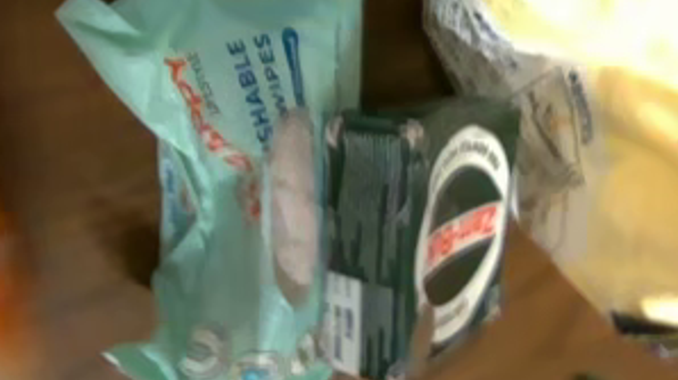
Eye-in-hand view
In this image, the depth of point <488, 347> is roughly 255mm.
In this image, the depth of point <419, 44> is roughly 216mm.
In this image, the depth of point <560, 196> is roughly 200mm.
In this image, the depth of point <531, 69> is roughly 196mm.
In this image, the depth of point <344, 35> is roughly 175mm.
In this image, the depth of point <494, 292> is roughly 212mm.
